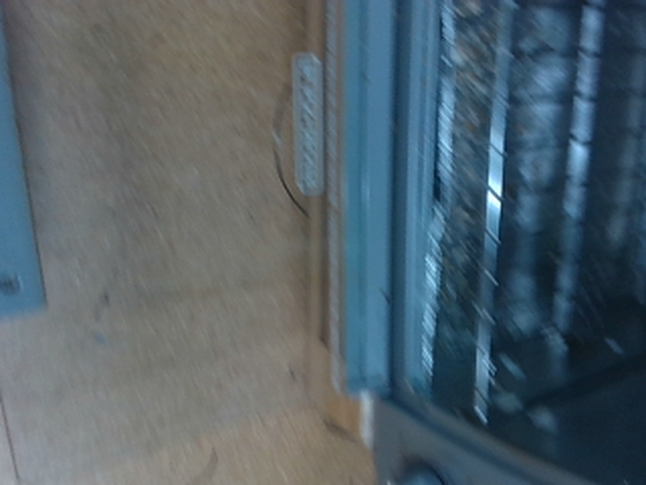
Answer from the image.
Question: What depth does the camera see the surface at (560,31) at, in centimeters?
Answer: 33.2

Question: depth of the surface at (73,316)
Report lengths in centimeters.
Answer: 30.6

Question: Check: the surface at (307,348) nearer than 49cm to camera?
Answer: Yes

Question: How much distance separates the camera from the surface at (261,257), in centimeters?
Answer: 35.0

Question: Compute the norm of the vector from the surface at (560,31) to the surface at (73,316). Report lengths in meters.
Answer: 0.291

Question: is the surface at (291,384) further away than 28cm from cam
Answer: Yes

